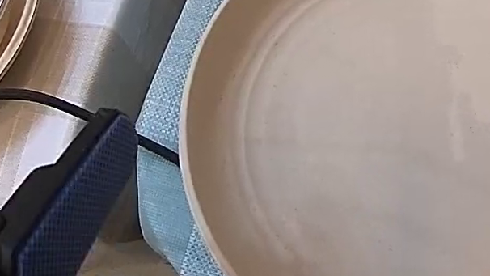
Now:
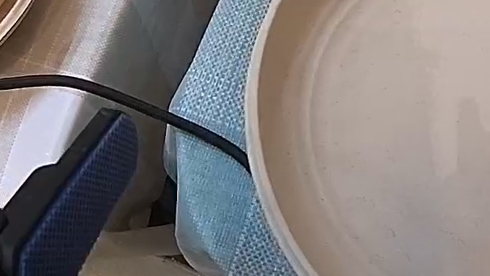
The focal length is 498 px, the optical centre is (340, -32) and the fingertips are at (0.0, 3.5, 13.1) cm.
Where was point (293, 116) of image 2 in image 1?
[226, 133]
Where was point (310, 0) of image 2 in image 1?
[243, 26]
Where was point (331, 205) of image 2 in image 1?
[263, 213]
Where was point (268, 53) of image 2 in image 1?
[199, 77]
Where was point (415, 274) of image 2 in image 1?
[342, 275]
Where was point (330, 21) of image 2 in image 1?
[264, 44]
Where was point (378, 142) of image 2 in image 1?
[308, 153]
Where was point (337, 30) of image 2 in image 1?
[271, 52]
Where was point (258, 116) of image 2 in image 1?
[186, 136]
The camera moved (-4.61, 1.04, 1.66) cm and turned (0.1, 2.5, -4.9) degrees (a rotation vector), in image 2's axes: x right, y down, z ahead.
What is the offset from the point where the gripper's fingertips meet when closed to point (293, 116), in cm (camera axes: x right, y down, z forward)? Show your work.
Match in image 1: (226, 133)
Lens distortion: large, but it has little effect on this depth
Corrected for the turn = (226, 133) rotated by (-0.1, -2.5, 4.9) degrees = (189, 124)
Shift in x = 189 - 293 = -104 px
Pixels from centre = 189 - 340 = -151 px
Depth = (focal length · move right - pixels from centre · move ahead) / shift = (498 · (-4.61) - (-151) · 1.66) / (-104) = (-2295.78 - (-250.66)) / (-104) = -2045.12 / (-104) = 19.7 cm
Right of the camera ≈ -1.9 cm
Down from the camera ≈ 6.1 cm
From the fingertips = (right, down, depth) - fingertips = (-1.9, 6.1, 19.7) - (0.0, 3.5, 13.1) = (-1.9, 2.6, 6.6) cm
Would closing now pinch that exact spot? no
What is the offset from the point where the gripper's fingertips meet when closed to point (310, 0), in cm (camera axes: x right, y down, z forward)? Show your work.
Match in image 1: (243, 26)
Lens distortion: small
Corrected for the turn = (243, 26) rotated by (-0.1, -2.5, 4.9) degrees = (216, 18)
Shift in x = 216 - 310 = -94 px
Pixels from centre = 216 - 340 = -124 px
Depth = (focal length · move right - pixels from centre · move ahead) / shift = (498 · (-4.61) - (-124) · 1.66) / (-94) = (-2295.78 - (-205.84)) / (-94) = -2089.94 / (-94) = 22.2 cm
Right of the camera = (x - centre x) · depth / focal length = (310 - 340) · 22.2 / 498 = -1.3 cm
Down from the camera = (y - centre y) · depth / focal length = (0 - (-32)) · 22.2 / 498 = 1.4 cm
From the fingertips = (right, down, depth) - fingertips = (-1.3, 1.4, 22.2) - (0.0, 3.5, 13.1) = (-1.3, -2.1, 9.1) cm
Would closing now pinch that exact spot? no
